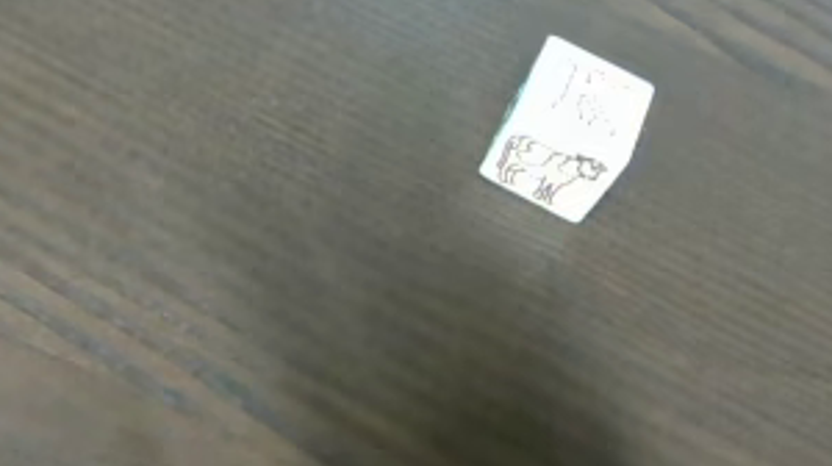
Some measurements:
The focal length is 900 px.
[request] Does the white block at column 572, row 126 measure wider than 0.05 metres across?
[reply] no
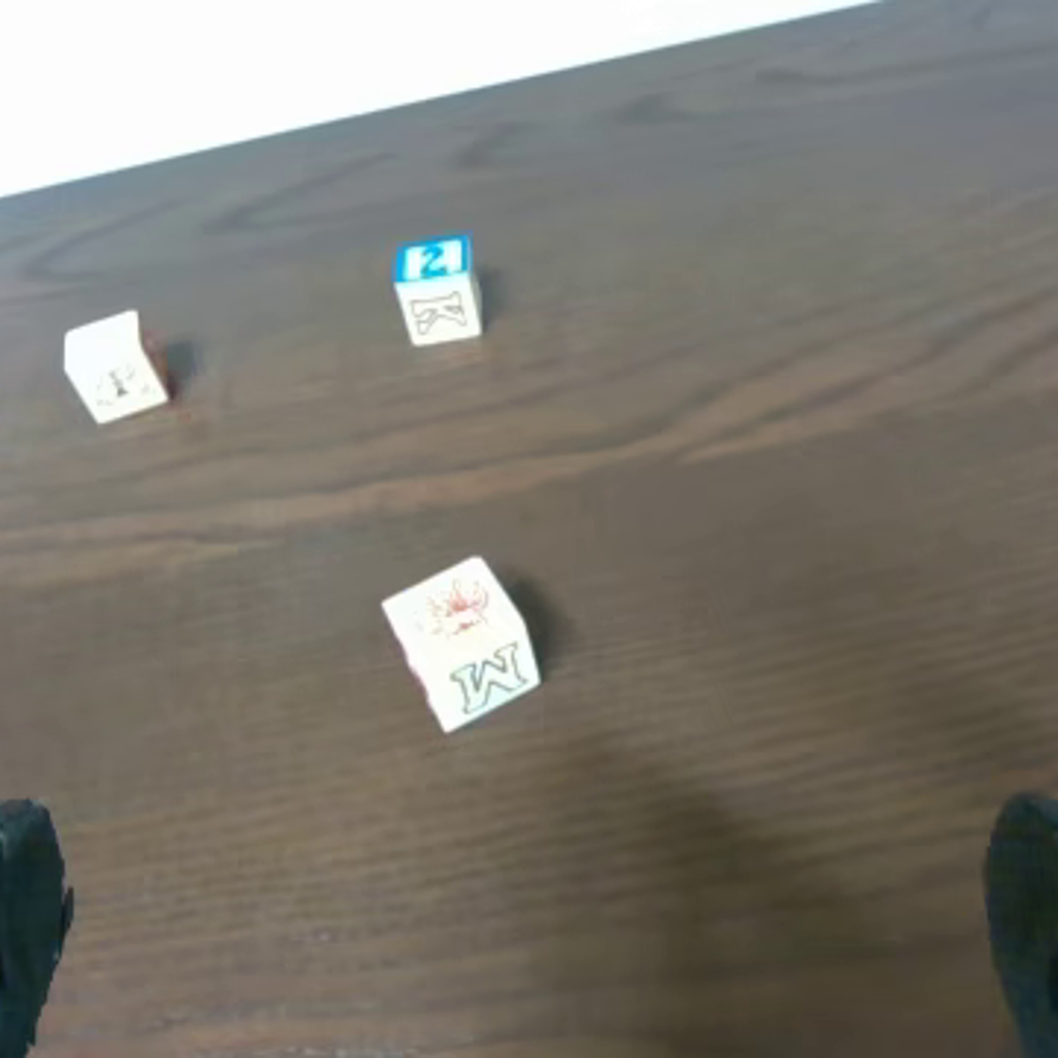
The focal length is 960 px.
[request] Does the white cube at column 113, row 368 measure wider than 0.05 metres across?
[reply] no
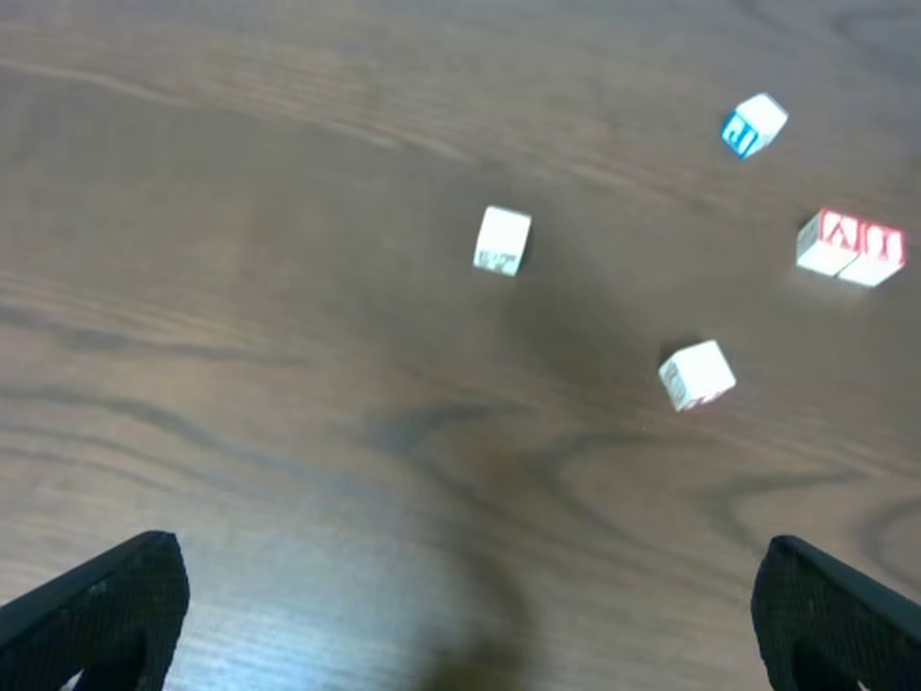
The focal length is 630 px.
[request] Does the cube at column 697, row 375 measure wider than 0.03 metres across?
[reply] yes
